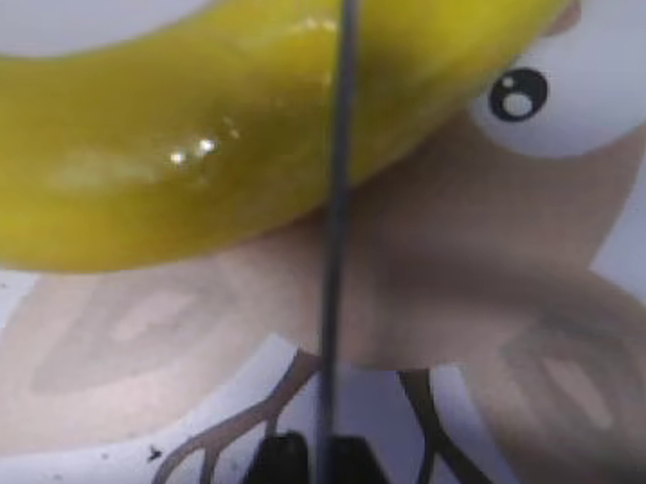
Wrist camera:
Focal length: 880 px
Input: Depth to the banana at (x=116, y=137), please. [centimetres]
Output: 12.8 cm
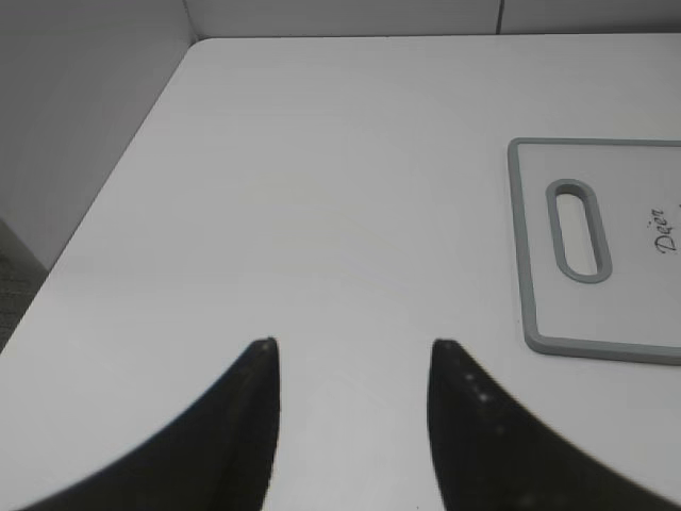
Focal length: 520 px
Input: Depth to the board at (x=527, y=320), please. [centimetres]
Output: 37.1 cm
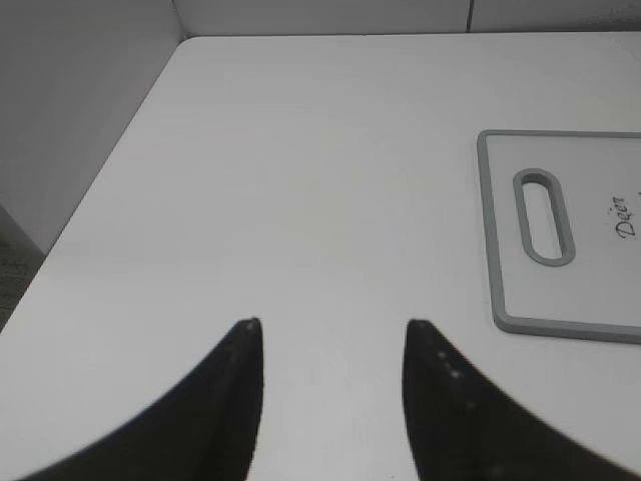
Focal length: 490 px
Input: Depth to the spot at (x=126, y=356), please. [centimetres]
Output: 37.5 cm
